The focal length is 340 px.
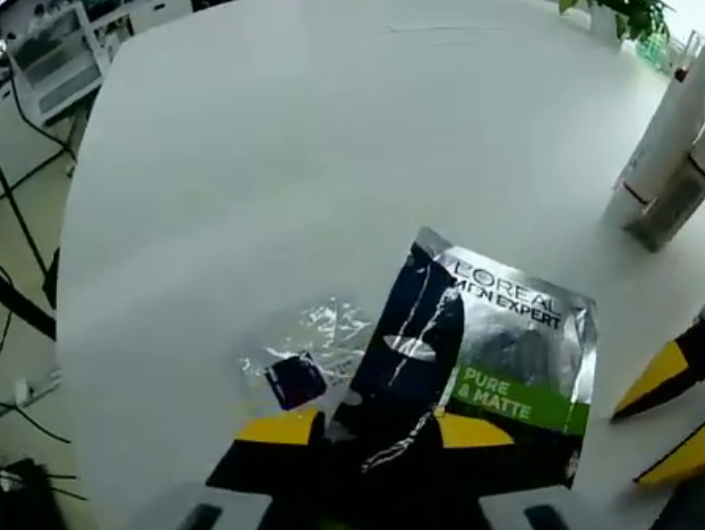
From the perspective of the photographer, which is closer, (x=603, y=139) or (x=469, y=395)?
(x=469, y=395)

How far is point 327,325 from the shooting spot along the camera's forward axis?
0.157 meters

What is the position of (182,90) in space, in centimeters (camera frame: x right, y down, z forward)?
(-20.0, -20.3, 31.3)

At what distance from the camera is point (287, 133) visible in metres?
0.246

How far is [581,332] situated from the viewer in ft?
0.485

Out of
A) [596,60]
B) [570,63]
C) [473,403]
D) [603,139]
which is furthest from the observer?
[596,60]

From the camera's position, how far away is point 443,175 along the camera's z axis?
0.215 metres

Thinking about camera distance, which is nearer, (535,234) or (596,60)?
(535,234)

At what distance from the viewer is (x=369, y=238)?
185 mm

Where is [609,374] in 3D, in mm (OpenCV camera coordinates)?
(140, 60, 134)

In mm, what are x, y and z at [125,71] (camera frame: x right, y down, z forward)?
(-396, -334, 402)

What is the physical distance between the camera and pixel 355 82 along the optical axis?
295mm

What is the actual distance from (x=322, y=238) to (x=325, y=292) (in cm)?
3.4

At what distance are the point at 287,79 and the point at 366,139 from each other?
0.144m

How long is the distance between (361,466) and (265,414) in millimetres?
47

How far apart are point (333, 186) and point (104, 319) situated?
0.549 ft

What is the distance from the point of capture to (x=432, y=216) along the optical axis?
0.194 metres

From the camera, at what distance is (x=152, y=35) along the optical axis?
54.5 centimetres

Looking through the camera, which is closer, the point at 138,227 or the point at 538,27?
the point at 138,227

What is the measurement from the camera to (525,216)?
19.4 cm

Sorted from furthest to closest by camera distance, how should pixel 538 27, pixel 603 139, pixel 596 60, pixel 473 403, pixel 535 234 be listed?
pixel 538 27
pixel 596 60
pixel 603 139
pixel 535 234
pixel 473 403

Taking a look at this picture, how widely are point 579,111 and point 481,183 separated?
0.233 meters

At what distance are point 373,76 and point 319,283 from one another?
0.248m
